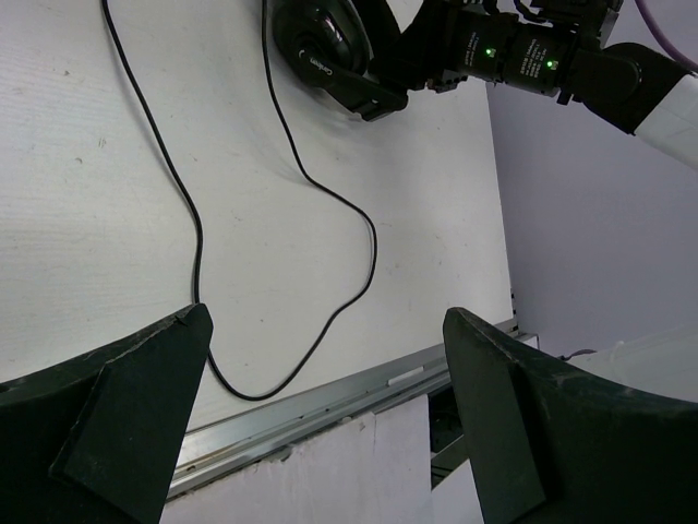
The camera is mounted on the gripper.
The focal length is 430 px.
- From fingertips to the headphones, what's the distance, in centimeters? Return JSON.
- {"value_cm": 30.6}
